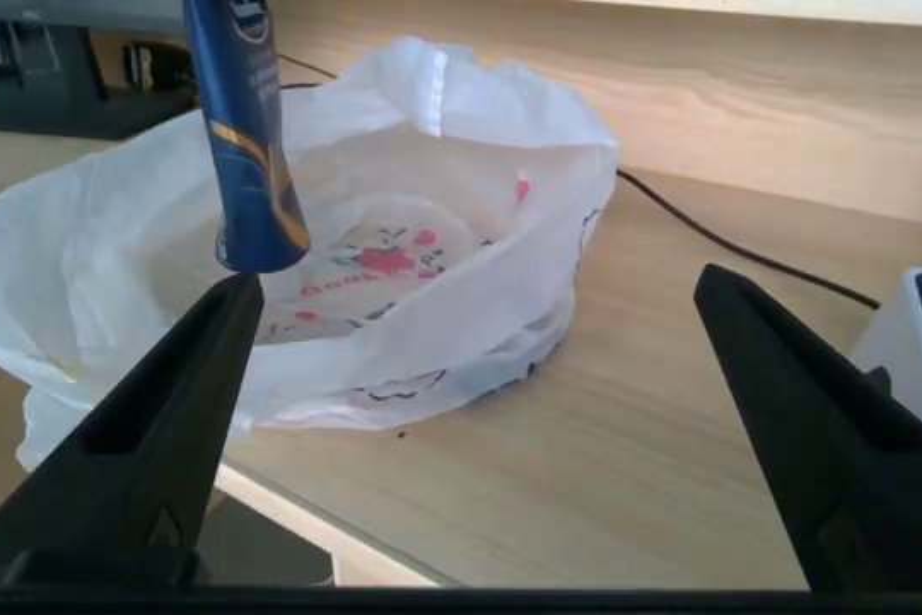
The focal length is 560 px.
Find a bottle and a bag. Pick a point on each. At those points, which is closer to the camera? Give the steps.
Bottle: at (231, 35), depth ~ 21.0 cm
Bag: at (451, 152), depth ~ 34.3 cm
Comparison: 21.0 < 34.3
Closer to the camera: bottle
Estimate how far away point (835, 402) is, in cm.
8.4
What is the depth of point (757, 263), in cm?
41.0
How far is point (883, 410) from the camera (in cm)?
8.0
